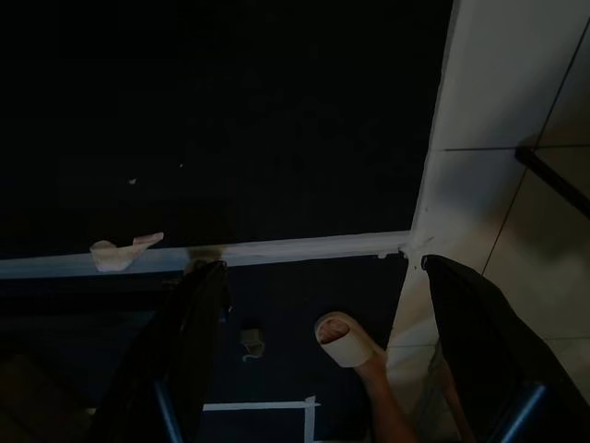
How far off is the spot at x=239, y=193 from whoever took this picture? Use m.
About 0.570m from the camera.
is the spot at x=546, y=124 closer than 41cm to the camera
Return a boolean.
false
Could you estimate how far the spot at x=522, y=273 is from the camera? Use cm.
Roughly 79.4cm from the viewpoint.
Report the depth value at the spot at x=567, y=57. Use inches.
That's 21.6in.
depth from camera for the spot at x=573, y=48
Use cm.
Roughly 54.3cm.
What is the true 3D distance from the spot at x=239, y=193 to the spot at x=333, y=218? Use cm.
Roughly 15.8cm in a straight line.
